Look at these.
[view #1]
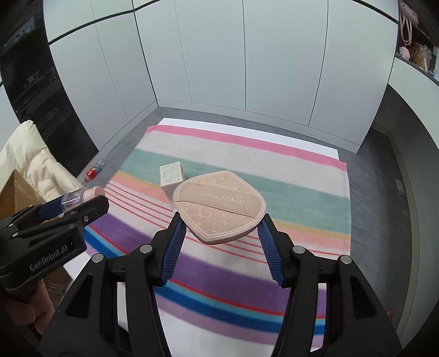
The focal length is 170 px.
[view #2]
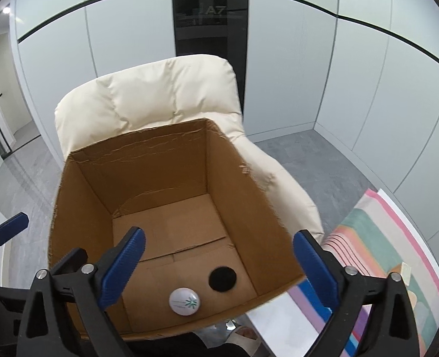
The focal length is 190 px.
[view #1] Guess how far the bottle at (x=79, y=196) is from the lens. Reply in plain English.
The depth is 13.1 centimeters.
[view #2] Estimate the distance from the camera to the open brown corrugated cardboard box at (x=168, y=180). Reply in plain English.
Its depth is about 41.0 centimeters.
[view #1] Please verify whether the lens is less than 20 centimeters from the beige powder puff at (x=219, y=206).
Yes.
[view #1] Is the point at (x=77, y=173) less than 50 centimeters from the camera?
No.
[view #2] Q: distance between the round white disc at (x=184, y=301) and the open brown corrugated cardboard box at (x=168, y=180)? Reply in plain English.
Looks like 25.8 centimeters.
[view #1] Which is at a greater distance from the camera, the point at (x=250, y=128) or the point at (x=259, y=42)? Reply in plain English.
The point at (x=250, y=128) is further away.
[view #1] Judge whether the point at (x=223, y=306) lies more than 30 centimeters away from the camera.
No.
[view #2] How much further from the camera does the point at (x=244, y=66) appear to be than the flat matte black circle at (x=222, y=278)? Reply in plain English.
Depth difference is 54.6 centimeters.
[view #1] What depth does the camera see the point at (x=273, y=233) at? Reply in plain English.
9.0 centimeters or so.
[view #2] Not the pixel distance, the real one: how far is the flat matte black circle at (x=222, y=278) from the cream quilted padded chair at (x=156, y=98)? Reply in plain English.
Approximately 45.5 centimeters.
